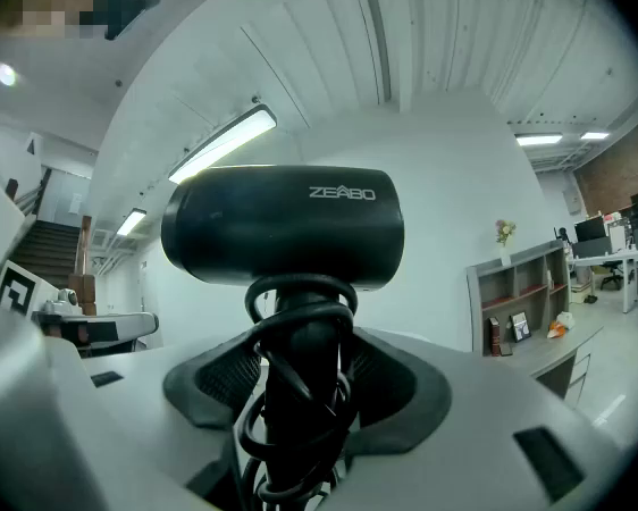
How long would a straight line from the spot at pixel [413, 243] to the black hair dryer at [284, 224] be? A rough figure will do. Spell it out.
one hundred twenty-five centimetres

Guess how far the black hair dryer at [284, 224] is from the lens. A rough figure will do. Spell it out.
eight centimetres

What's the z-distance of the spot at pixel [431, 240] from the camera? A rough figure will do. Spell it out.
one hundred eight centimetres

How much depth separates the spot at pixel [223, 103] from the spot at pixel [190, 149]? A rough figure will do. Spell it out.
thirty-three centimetres

